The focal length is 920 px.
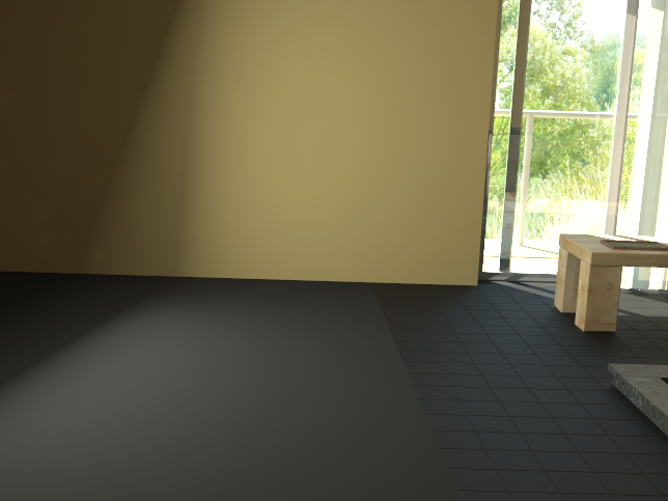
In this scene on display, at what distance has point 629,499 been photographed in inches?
109

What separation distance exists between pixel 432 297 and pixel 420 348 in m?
1.00

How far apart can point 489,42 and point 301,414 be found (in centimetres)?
278

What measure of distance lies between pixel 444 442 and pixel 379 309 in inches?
69.0

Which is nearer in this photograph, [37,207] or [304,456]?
[304,456]

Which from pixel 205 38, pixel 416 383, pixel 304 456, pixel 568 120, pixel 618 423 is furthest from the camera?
pixel 568 120

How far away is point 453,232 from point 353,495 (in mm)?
2912

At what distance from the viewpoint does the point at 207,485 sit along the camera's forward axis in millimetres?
2702

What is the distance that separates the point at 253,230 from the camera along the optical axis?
17.5 ft

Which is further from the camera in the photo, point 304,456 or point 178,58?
point 178,58

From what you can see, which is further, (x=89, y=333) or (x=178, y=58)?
(x=178, y=58)

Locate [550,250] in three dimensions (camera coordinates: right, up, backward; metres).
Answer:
(1.31, 0.00, -5.65)

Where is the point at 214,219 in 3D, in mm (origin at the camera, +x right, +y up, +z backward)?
(-697, 181, -5322)

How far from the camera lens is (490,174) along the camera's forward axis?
18.2ft

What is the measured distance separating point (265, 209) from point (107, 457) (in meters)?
2.64

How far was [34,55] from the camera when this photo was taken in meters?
5.08

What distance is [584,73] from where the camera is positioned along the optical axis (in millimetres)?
5450

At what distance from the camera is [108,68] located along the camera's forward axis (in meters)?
5.12

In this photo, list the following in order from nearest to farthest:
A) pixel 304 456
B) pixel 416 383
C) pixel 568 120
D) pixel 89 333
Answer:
pixel 304 456, pixel 416 383, pixel 89 333, pixel 568 120

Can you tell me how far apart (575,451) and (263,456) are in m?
1.04

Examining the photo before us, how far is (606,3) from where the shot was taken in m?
5.38

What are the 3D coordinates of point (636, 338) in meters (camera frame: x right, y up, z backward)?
(1.45, -0.42, -4.50)

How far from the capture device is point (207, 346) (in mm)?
4049
